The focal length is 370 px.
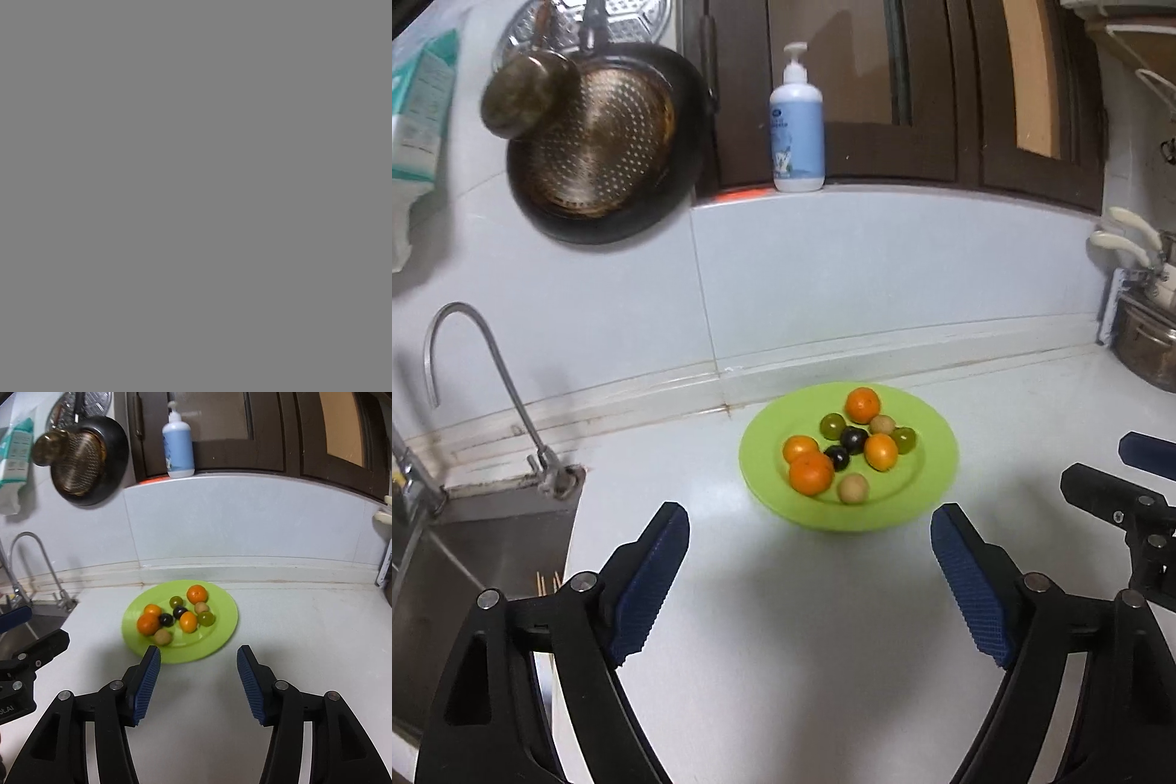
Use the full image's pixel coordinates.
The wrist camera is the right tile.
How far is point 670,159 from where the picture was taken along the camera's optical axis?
0.280m

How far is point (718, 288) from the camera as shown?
39.6 cm

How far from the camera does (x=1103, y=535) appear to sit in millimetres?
229

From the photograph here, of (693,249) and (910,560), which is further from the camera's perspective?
(693,249)

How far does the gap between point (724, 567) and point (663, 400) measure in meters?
0.235

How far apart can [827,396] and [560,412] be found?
0.345 meters

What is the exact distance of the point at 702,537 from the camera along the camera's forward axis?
11.86 inches

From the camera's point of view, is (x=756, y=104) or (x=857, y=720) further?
(x=756, y=104)

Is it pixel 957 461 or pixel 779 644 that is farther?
pixel 957 461

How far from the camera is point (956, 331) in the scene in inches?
18.95

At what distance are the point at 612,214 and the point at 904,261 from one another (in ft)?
1.089

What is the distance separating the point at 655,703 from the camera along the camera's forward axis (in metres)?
0.175

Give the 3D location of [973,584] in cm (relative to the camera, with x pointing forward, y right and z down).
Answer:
(7.5, 4.7, 4.8)

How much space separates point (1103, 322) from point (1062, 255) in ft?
0.608

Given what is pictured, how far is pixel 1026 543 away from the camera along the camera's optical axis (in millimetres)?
248

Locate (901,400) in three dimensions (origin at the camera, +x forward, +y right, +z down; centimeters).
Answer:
(40.9, 13.5, 0.9)

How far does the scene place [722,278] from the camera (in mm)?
392

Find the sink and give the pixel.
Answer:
(452, 554)
